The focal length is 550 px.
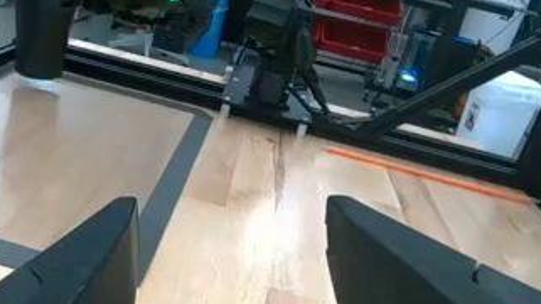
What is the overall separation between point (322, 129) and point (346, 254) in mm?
671

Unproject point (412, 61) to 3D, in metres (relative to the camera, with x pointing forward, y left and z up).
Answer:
(3.627, -0.882, 0.578)

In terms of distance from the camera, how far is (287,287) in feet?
1.384

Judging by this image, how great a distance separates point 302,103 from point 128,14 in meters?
0.301

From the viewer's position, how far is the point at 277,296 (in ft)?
1.343

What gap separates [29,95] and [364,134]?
17.48 inches

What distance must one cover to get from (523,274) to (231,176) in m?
0.290

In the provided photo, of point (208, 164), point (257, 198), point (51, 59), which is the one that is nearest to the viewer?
point (257, 198)

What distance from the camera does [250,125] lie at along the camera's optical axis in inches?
28.67

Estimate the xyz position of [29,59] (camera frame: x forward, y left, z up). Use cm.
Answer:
(62.0, 29.1, 11.1)

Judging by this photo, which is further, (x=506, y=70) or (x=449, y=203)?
(x=506, y=70)

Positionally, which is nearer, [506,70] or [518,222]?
[518,222]

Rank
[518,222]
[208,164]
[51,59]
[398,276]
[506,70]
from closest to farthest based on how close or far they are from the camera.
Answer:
[398,276] → [208,164] → [51,59] → [518,222] → [506,70]

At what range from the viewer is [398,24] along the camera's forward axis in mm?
3524

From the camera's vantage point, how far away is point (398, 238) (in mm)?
88

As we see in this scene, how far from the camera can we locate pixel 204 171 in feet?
1.862

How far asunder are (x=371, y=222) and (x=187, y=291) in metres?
0.311

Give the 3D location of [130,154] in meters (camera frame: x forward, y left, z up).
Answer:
(0.552, 0.146, -0.003)

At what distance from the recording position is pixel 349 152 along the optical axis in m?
0.734

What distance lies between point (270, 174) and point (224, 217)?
0.398 feet

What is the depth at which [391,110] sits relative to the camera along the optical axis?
780mm

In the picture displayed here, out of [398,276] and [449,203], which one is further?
[449,203]

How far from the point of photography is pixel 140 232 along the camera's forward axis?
1.419 feet
